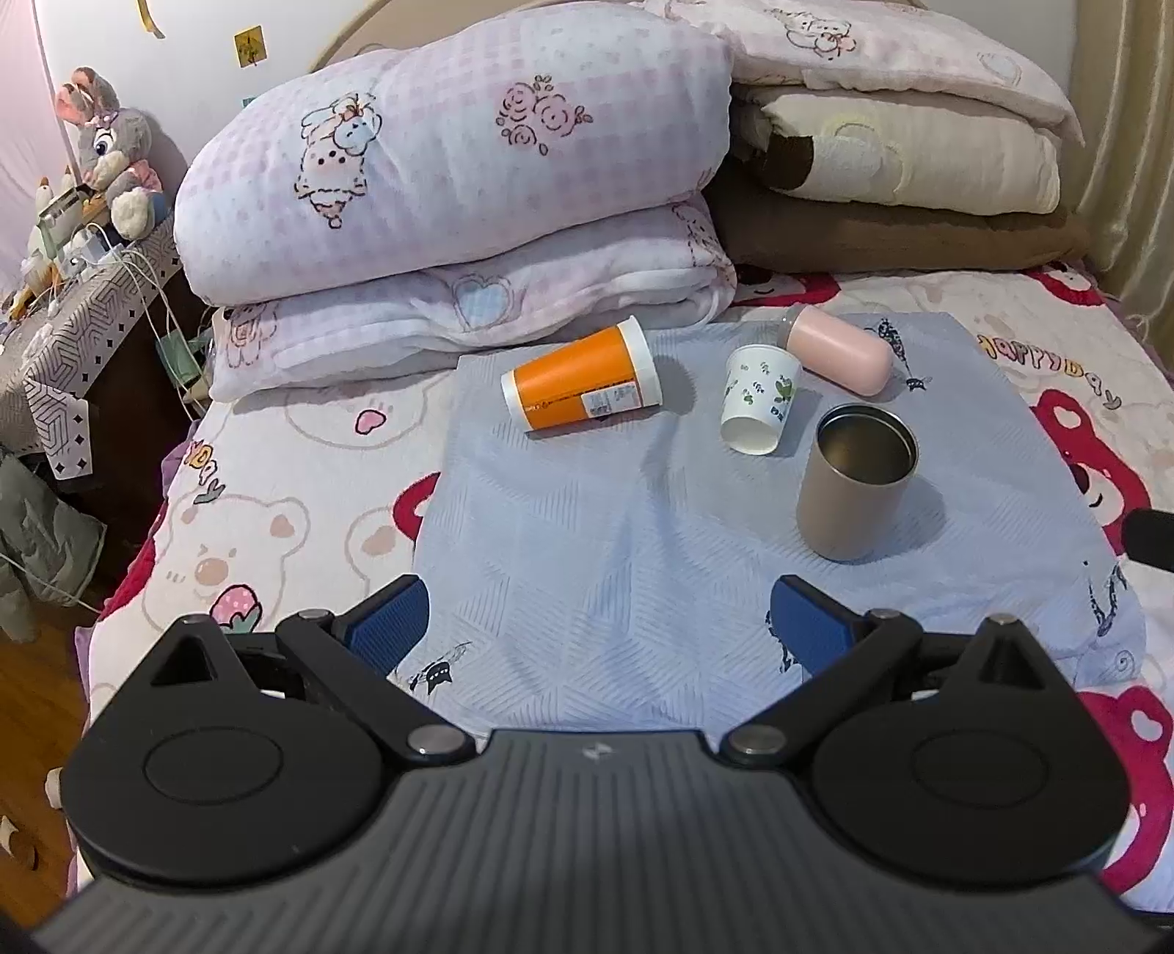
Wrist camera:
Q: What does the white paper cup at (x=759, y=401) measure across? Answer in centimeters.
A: 5.7 cm
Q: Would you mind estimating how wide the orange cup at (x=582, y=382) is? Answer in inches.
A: 2.8 in
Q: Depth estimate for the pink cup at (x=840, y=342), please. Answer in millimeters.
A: 475 mm
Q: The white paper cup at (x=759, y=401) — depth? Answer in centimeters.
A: 43.9 cm
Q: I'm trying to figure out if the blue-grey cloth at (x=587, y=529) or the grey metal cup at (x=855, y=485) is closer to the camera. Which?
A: The grey metal cup
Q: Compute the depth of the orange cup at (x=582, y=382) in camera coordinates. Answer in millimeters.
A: 477 mm
